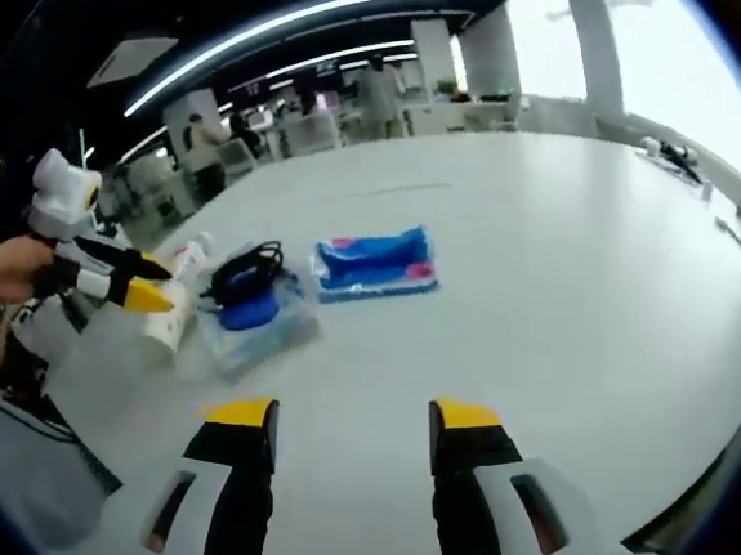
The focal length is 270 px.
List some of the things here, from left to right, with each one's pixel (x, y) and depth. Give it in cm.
- white cup: [166, 329]; 23.8 cm
- office chair: [235, 156]; 256.2 cm
- black coiled cable: [248, 276]; 31.5 cm
- blue plastic package: [343, 269]; 30.4 cm

